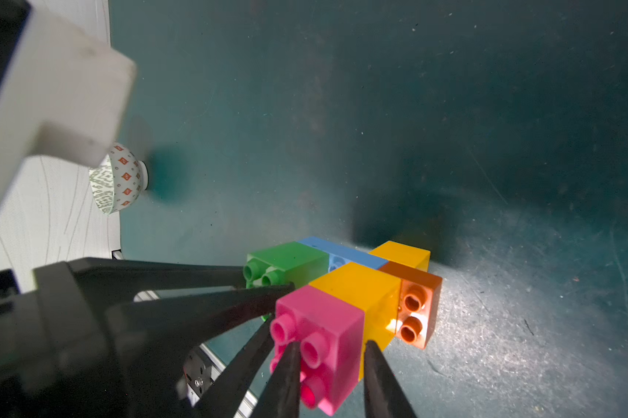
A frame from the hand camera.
### Considering only the image's vertical axis, to reach the green brick near <292, 262>, which way does the patterned bowl near <120, 178> need to move?
(1) down
(2) up
1

### Up or down: where is the patterned bowl near <120, 178> in the image relative to the pink brick near <317, 320>?
(1) down
(2) up
2

### Quick check: is the green brick near <292, 262> left or right of the hand in the frame?
(1) left
(2) right
1

### To reach the green brick near <292, 262>, which way would the patterned bowl near <120, 178> need to slide across the image, right or left?
(1) left
(2) right
2

### The patterned bowl near <120, 178> doesn't move, so does the green brick near <292, 262> have to travel farther from the camera or closer to the camera to get to it?
(1) farther
(2) closer
1

